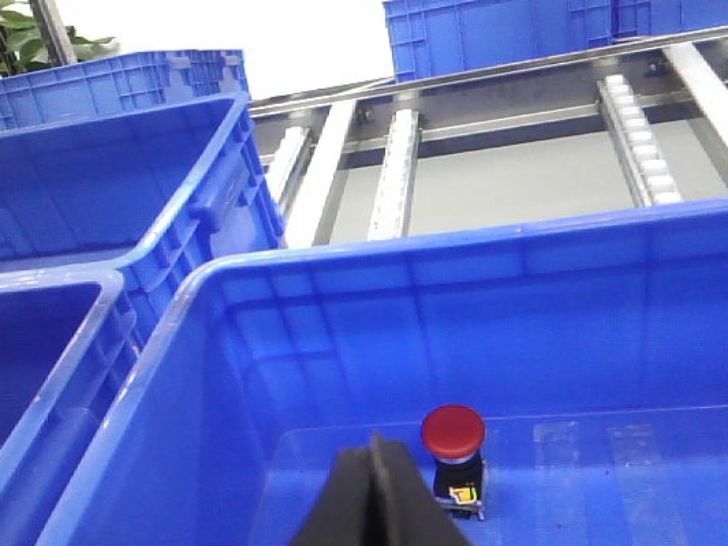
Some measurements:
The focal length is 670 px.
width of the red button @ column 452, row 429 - 4 centimeters
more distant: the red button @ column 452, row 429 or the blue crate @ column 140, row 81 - The blue crate
